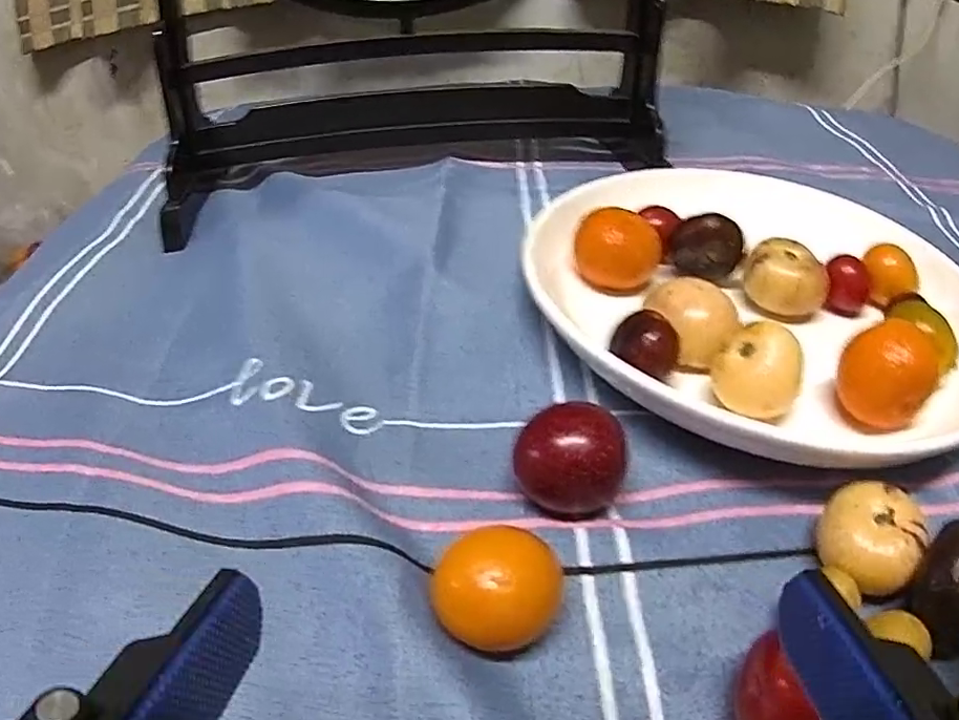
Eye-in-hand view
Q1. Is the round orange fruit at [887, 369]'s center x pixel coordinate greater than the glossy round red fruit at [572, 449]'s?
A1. Yes.

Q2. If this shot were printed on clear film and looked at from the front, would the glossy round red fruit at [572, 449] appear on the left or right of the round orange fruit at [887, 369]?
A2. Left.

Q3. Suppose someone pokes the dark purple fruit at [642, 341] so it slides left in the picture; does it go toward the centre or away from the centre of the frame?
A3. Toward the centre.

